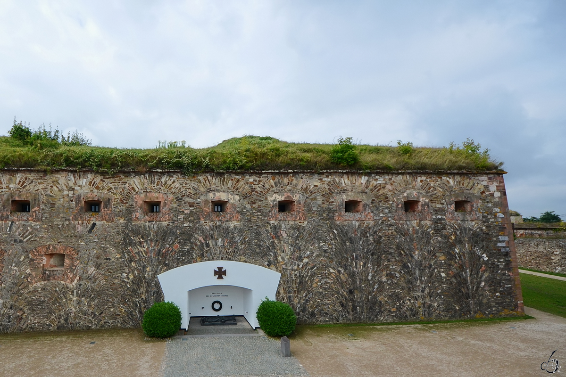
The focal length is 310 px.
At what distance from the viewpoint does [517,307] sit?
447 inches

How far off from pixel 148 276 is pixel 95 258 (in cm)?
184

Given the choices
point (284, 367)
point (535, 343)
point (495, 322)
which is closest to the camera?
point (284, 367)

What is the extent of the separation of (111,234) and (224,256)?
3804mm

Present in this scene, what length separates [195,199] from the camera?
10.8 meters

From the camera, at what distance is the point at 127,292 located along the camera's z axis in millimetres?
10148

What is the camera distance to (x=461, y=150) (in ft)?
42.1

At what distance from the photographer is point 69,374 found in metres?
7.06

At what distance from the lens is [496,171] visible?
11.9 meters

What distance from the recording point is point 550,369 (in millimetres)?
7406

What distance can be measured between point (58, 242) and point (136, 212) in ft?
8.46

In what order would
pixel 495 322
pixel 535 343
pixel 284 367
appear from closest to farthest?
pixel 284 367 → pixel 535 343 → pixel 495 322

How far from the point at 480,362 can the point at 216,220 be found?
846cm

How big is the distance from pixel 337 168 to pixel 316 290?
175 inches

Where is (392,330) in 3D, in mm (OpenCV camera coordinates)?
(3558, 4634, 10180)

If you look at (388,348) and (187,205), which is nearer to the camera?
(388,348)

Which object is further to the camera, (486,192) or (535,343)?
(486,192)

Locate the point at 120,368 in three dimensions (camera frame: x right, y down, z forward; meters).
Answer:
(-3.85, 4.26, 7.38)

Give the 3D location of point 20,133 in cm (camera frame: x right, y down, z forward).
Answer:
(-1081, -229, 1288)

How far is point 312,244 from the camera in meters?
10.9

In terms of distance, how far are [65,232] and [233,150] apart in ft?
20.1

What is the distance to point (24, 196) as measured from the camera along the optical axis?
1018 centimetres

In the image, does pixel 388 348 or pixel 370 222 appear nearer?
pixel 388 348
